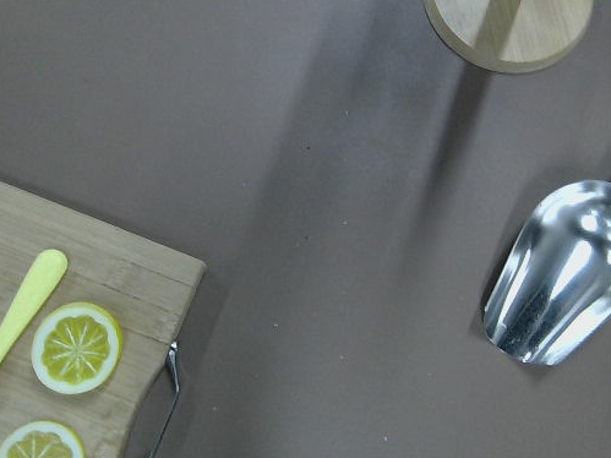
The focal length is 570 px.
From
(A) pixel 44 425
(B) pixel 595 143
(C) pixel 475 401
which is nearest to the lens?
(A) pixel 44 425

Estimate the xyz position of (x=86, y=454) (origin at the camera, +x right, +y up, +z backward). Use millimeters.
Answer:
(-151, -156, -399)

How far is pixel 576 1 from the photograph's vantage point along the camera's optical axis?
47.1cm

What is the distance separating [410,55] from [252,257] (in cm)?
21.4

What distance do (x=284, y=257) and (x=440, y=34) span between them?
0.230 meters

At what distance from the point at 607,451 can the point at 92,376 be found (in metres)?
0.386

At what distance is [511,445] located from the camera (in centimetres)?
42.2

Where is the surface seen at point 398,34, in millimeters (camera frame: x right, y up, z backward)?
(79, 164, -476)

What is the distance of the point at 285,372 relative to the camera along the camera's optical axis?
0.428 m

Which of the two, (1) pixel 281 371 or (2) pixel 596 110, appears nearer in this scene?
(1) pixel 281 371

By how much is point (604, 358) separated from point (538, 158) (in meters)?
0.169

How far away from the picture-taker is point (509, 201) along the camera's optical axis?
1.489ft

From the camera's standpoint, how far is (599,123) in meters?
0.466

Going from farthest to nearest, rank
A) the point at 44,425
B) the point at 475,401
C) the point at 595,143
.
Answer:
1. the point at 595,143
2. the point at 475,401
3. the point at 44,425

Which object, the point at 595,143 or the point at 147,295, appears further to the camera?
the point at 595,143

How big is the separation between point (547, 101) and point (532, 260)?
0.145m

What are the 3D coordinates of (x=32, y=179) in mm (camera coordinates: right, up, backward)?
(-210, 38, -450)

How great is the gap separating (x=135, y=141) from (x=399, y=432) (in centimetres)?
30.5

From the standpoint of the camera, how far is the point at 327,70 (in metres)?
0.470

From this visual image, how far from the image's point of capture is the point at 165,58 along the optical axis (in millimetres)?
469

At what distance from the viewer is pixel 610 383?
16.94 inches

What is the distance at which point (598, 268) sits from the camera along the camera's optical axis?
41.3cm

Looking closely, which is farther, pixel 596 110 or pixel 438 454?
pixel 596 110
